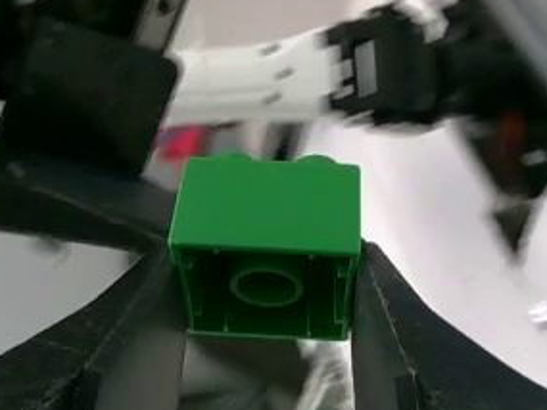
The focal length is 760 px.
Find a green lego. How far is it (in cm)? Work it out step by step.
Location: (267, 240)
Opposite edges: (171, 245), (359, 249)
Apparent span = √((359 − 171)² + (249 − 245)²) = 188 px
True span ≈ 3.0 cm
Depth = focal length × true span / apparent span = 760 × 3.0 / 188 = 12.1 cm
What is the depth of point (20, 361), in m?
0.085
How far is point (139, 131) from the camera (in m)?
0.233
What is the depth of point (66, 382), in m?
0.077
